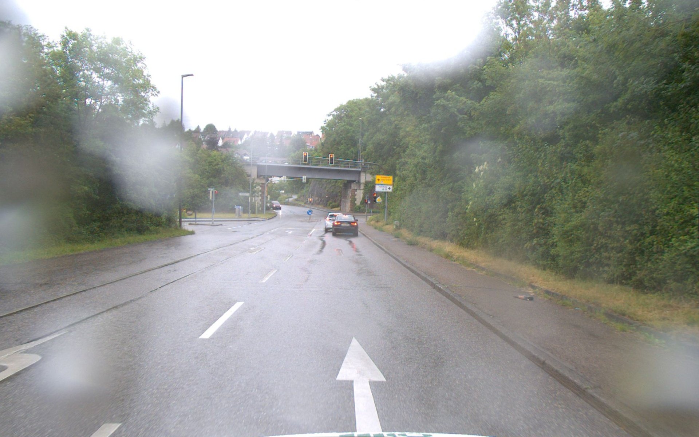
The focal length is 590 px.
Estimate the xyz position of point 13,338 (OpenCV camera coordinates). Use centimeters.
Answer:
(-402, 139, 692)

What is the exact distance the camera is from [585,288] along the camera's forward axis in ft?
38.8

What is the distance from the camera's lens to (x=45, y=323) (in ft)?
26.2

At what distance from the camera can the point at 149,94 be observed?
25.9 metres

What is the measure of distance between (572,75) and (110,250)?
17.0 m

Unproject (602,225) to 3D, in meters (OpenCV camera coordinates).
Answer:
(5.00, 0.21, 11.87)

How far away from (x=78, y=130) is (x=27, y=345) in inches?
775

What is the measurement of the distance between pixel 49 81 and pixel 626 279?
20191mm

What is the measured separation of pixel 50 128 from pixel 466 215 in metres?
17.6

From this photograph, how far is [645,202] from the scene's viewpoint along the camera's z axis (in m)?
10.7

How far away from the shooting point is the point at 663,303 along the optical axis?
9440 millimetres

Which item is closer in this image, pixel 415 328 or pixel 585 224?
pixel 415 328

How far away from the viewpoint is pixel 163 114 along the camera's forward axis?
26379 mm

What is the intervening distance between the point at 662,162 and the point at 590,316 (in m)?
2.91

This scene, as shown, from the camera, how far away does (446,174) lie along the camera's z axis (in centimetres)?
2985

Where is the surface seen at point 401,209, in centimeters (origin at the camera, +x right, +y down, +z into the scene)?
(363, -41, 4647)

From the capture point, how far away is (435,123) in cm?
2698

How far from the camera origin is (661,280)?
10406 millimetres

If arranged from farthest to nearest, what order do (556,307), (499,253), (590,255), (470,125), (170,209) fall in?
(170,209)
(470,125)
(499,253)
(590,255)
(556,307)

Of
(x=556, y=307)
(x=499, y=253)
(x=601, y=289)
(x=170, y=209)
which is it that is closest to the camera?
(x=556, y=307)

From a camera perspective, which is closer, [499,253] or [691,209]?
[691,209]

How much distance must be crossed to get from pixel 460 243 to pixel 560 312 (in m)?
15.7

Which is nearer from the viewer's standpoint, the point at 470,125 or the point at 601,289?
the point at 601,289
